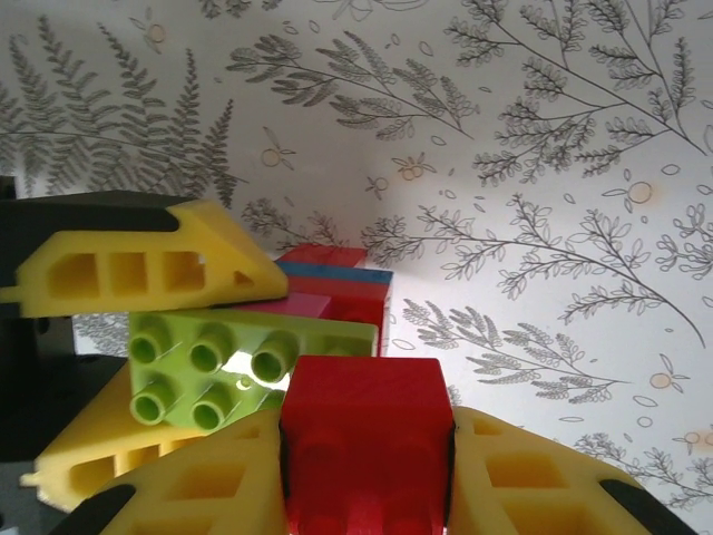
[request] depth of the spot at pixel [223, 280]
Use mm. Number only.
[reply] 115
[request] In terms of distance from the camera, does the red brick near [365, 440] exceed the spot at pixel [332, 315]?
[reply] no
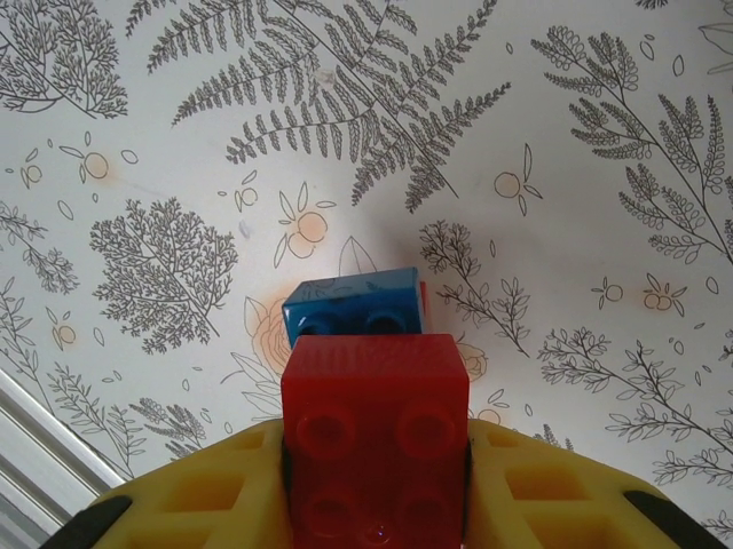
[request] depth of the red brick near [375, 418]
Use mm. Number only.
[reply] 77
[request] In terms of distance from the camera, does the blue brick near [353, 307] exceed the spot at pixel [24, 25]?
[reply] no
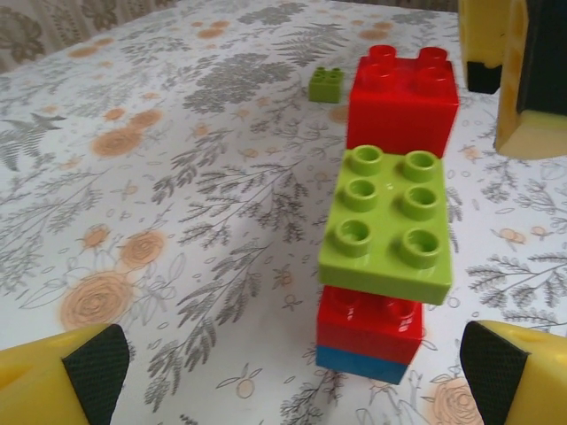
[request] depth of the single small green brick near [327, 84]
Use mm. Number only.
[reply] 338
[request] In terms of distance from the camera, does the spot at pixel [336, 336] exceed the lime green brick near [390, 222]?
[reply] yes
